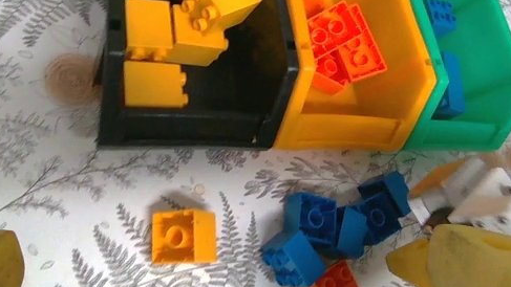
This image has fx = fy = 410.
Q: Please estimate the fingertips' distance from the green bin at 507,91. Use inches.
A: Something like 14.9 in.
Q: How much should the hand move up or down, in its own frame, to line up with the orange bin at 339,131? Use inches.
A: In gripper coordinates, the vertical correction needed to align with the orange bin at 339,131 is 3.3 in down.
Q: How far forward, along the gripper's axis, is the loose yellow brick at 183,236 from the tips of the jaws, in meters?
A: 0.118 m.
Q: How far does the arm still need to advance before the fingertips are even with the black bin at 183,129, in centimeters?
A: Around 15.6 cm forward.
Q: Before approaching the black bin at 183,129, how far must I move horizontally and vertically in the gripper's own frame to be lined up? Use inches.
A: To center the black bin at 183,129 on the tool axis, the gripper moves 0.9 in to the left and 2.4 in down.
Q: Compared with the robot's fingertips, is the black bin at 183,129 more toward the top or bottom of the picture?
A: The black bin at 183,129 is nearer the top of the picture than the robot's fingertips.
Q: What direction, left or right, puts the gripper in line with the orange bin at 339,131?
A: right
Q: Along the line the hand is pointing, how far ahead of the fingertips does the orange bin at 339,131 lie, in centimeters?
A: Roughly 19.3 cm.
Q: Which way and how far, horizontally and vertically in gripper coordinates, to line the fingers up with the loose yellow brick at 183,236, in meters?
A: You'd move 0.023 m to the left and 0.114 m down.
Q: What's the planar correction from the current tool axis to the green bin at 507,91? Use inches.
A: Aligning the claw with the green bin at 507,91 in the gripper's frame takes 10.2 in to the right and 3.3 in down.
